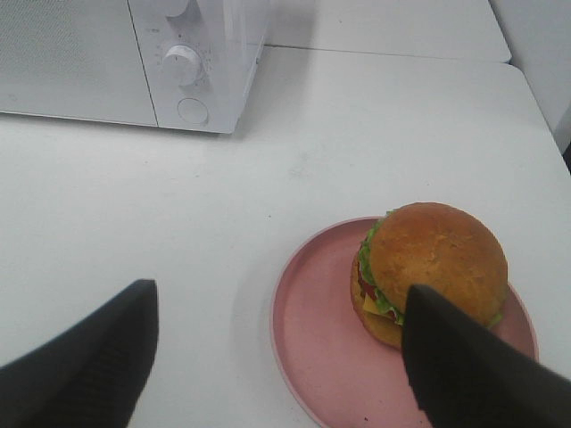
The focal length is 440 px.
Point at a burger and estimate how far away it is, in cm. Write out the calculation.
Location: (434, 262)
Edges: (352, 288), (503, 254)
Size in pixels = √((503 - 352)² + (288 - 254)²) = 155 px
Real size ≈ 11.8 cm
Depth = focal length · real size / size in pixels = 440 · 11.8 / 155 = 33.5 cm
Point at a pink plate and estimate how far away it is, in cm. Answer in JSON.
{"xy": [313, 329], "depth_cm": 37.5}
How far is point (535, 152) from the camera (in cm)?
54.0
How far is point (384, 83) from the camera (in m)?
0.637
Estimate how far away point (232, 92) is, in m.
0.497
